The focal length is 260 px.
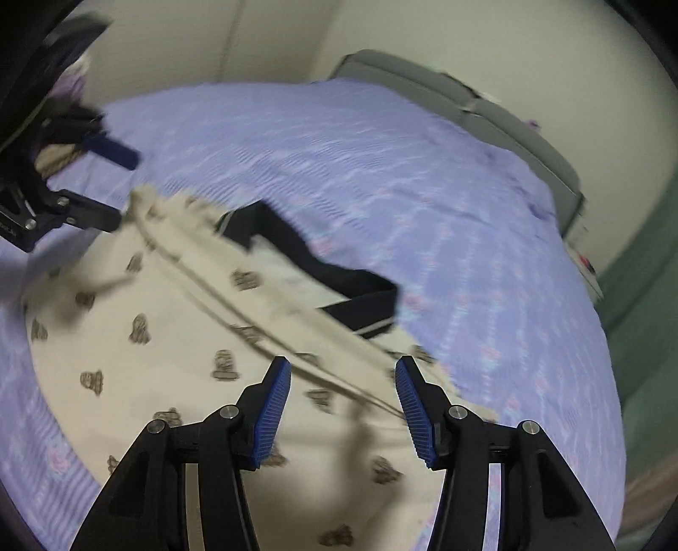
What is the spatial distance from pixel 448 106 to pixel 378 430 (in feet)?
5.56

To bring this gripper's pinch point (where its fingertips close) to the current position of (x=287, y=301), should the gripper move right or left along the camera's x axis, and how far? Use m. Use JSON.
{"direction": "left", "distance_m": 0.040}

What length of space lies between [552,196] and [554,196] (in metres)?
0.02

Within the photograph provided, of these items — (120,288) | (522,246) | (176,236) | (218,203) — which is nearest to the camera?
(120,288)

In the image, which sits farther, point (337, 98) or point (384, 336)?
point (337, 98)

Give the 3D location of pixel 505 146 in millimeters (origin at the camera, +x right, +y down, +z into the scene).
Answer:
(928, -828, 1118)

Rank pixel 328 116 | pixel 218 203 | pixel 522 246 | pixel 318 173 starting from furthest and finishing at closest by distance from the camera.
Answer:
1. pixel 328 116
2. pixel 522 246
3. pixel 318 173
4. pixel 218 203

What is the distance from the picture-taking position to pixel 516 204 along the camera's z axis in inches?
27.54

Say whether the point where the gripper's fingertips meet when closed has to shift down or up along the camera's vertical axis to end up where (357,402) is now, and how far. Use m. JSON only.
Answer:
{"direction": "down", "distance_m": 0.035}

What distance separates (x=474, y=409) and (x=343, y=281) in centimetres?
16.1

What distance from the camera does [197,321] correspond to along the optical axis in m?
0.17

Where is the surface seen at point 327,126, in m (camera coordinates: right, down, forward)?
(-0.035, -0.376, 0.511)

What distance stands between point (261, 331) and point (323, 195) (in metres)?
0.20

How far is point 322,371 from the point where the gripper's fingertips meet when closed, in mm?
38

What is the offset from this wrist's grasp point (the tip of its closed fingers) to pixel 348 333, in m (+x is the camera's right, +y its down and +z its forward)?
(0.003, -0.008, 0.052)

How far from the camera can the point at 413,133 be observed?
31.35 inches

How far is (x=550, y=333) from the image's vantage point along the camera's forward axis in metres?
0.31

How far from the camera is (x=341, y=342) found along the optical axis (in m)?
0.18

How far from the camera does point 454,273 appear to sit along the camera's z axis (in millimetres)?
301

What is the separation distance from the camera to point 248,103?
0.51 m

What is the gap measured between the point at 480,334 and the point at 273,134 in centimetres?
44.3

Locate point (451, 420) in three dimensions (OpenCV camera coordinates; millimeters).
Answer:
(34, 40, 70)

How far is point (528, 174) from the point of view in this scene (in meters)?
0.84

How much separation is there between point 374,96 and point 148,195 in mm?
1271

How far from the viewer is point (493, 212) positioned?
1.708 feet

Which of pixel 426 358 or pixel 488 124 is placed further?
pixel 488 124

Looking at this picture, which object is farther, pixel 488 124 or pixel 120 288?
pixel 488 124
